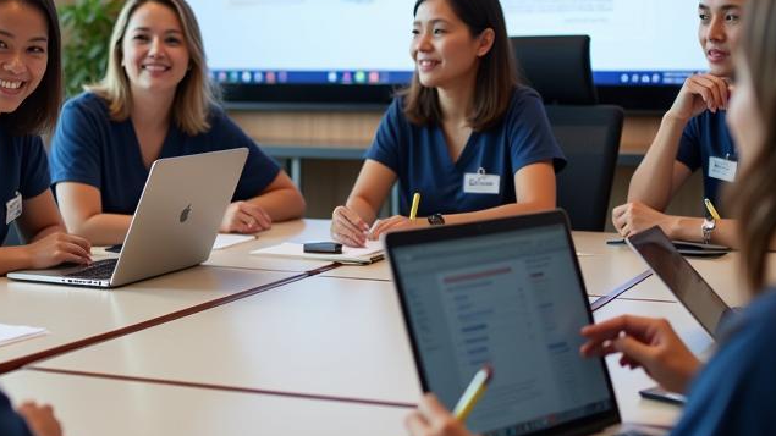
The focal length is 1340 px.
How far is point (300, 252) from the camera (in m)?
3.10
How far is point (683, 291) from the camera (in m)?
1.97
